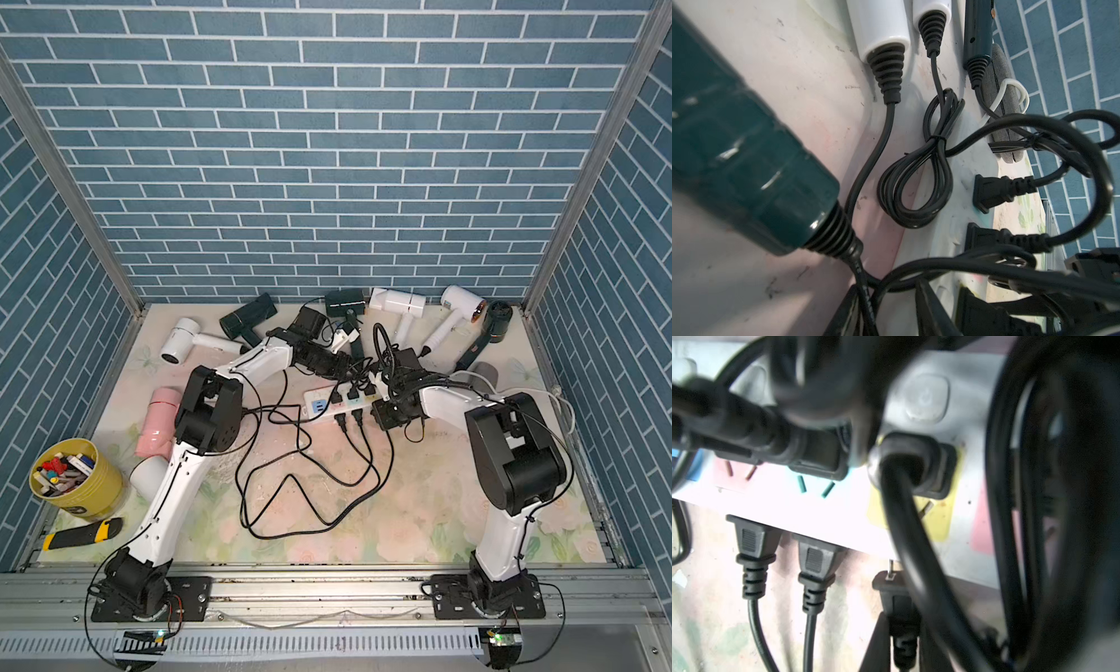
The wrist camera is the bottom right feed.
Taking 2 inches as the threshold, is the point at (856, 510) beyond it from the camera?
Yes

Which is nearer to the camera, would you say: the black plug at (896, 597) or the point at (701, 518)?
The black plug at (896, 597)

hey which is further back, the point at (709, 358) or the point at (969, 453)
The point at (709, 358)

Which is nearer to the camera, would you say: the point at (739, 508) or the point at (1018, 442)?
The point at (1018, 442)

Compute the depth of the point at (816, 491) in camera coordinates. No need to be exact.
3 inches

